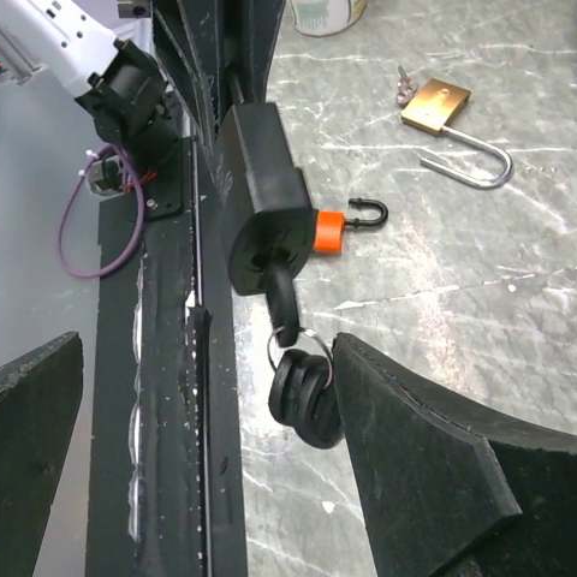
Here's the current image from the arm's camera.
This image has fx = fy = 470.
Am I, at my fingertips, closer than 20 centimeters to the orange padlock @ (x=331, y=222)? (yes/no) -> No.
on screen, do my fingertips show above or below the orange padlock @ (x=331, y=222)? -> Below.
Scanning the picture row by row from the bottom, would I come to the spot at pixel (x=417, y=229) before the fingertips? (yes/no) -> No.
